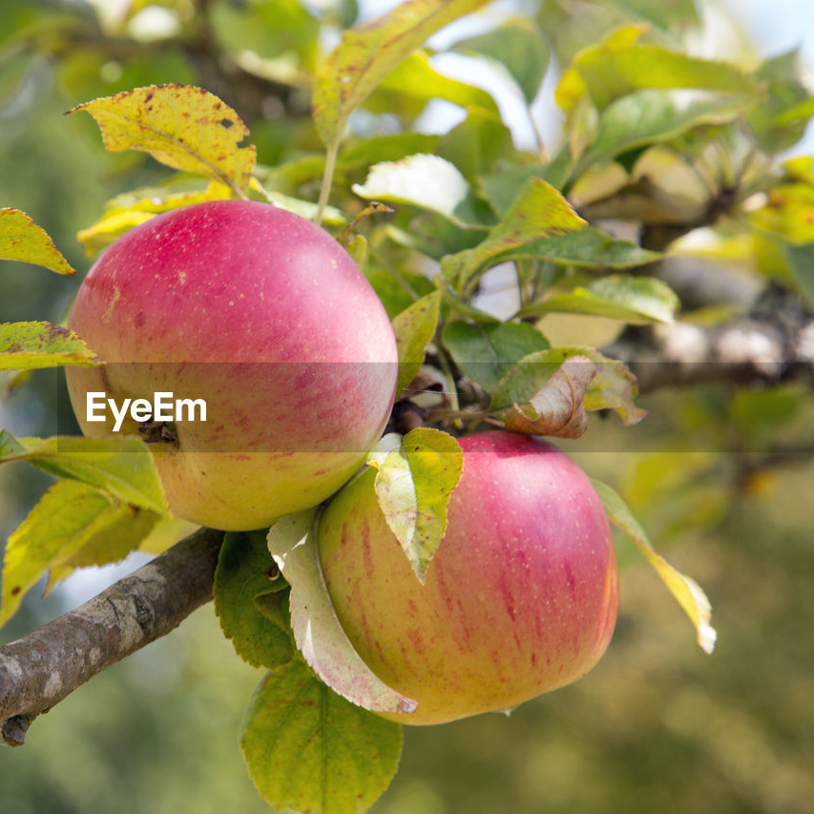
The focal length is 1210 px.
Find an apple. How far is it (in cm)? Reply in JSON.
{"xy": [236, 360], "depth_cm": 28.9}
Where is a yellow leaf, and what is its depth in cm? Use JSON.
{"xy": [177, 131], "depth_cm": 33.2}
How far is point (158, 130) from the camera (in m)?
0.332
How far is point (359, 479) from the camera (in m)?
0.318
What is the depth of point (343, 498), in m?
0.320
